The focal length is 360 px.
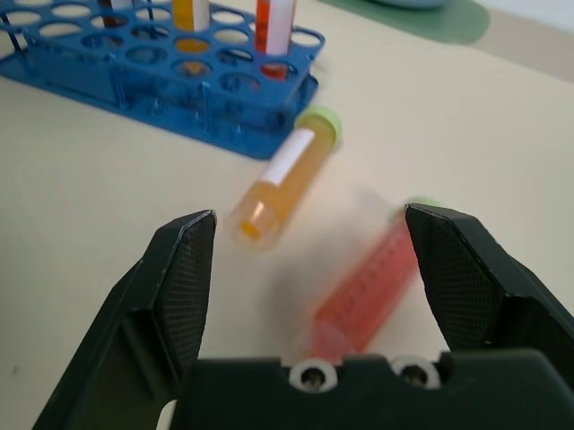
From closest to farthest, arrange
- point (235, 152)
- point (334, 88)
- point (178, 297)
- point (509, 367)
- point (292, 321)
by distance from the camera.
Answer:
point (509, 367)
point (178, 297)
point (292, 321)
point (235, 152)
point (334, 88)

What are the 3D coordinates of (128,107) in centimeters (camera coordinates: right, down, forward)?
(-11.4, -7.9, 26.2)

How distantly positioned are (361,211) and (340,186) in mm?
24

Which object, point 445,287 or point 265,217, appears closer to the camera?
point 445,287

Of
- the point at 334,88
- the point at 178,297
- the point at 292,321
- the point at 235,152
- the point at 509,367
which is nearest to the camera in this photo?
the point at 509,367

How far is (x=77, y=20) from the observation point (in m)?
0.27

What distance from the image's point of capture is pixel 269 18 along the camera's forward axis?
25.1 cm

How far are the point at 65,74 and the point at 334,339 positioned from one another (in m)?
0.27

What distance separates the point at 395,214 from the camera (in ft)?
0.75

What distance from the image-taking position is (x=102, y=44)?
0.26 metres

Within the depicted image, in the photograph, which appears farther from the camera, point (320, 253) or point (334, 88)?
point (334, 88)

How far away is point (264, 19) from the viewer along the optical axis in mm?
253

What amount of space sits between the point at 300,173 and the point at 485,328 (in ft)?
0.53

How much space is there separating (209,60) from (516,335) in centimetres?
25.1

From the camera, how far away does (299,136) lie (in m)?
0.23

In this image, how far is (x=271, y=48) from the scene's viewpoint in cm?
26.7

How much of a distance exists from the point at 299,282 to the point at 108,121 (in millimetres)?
181

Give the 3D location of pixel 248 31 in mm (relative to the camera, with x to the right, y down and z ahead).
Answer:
(-28, -150, 291)

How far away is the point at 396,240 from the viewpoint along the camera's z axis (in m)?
0.20

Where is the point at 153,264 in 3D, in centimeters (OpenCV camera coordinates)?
(-2.5, 1.0, 6.9)

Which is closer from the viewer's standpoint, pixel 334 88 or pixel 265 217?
pixel 265 217

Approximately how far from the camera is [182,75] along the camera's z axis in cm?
25.3

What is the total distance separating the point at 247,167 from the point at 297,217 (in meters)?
0.05
